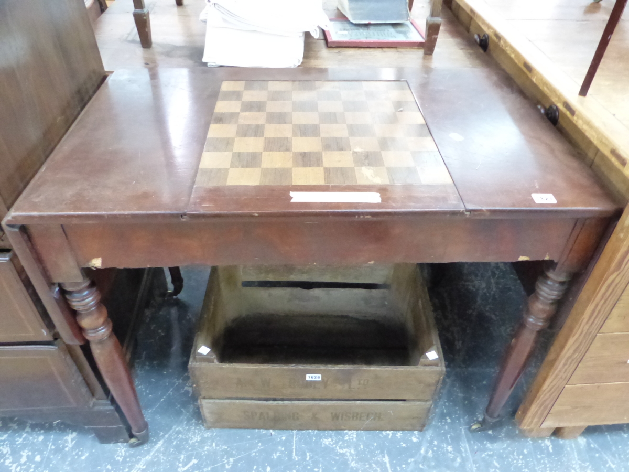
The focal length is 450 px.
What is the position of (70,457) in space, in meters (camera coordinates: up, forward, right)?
(-0.55, 1.11, -0.61)

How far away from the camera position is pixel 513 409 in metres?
1.23

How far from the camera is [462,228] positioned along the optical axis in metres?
0.73

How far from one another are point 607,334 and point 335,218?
618mm

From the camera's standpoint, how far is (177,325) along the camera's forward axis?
56.3 inches

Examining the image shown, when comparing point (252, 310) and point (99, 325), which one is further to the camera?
point (252, 310)

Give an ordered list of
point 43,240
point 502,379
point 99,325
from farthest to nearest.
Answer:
point 502,379
point 99,325
point 43,240

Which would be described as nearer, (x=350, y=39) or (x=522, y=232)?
(x=522, y=232)

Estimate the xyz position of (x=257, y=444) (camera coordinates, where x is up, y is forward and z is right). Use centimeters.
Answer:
(-53, 114, -15)

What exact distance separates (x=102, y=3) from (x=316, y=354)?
1511 mm

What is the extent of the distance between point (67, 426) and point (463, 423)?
1050 mm

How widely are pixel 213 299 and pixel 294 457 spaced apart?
1.46ft

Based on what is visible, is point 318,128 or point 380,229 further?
point 318,128

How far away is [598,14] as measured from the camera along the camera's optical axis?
134cm

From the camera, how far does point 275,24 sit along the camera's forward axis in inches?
44.9

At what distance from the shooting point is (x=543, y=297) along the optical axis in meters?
0.86

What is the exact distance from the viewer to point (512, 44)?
108 centimetres

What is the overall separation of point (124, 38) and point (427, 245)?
111cm

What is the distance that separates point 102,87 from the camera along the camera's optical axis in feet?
3.32

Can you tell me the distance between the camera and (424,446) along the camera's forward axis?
1.14 m

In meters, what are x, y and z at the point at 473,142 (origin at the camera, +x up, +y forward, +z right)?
(0.18, 0.84, 0.30)

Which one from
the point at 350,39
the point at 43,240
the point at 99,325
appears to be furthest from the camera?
the point at 350,39

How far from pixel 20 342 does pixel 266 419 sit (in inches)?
23.1
